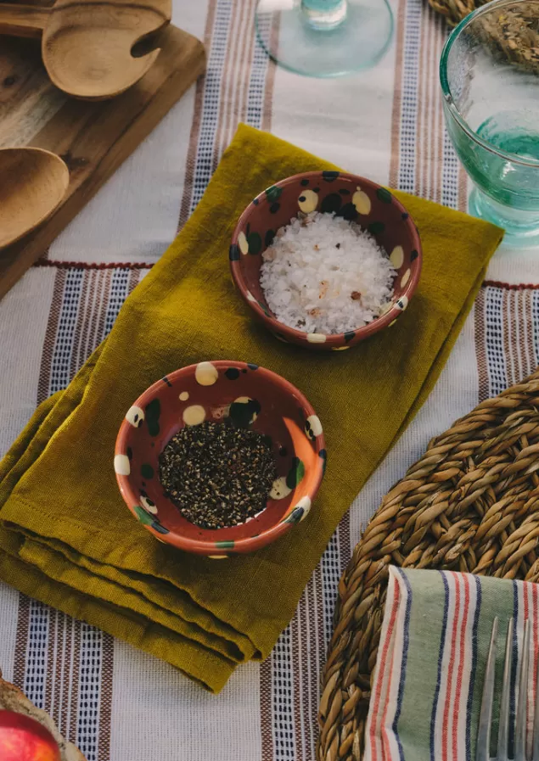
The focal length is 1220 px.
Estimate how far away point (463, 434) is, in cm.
56.4
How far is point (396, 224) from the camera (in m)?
0.59
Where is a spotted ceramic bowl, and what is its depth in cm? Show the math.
Location: (219, 405)
Edges: (114, 462), (322, 440)
Apparent size = √((322 - 114)² + (462 - 440)²) = 209 px
True size ≈ 9.6 cm
Depth = focal length × true size / apparent size = 1220 × 9.6 / 209 = 56.0 cm
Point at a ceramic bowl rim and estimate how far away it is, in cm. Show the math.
Location: (211, 543)
Edges: (162, 541), (271, 370)
Apparent size = √((271 - 162)² + (541 - 370)²) = 203 px
True size ≈ 8.9 cm
Depth = focal length × true size / apparent size = 1220 × 8.9 / 203 = 53.5 cm
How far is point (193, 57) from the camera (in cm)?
66.8
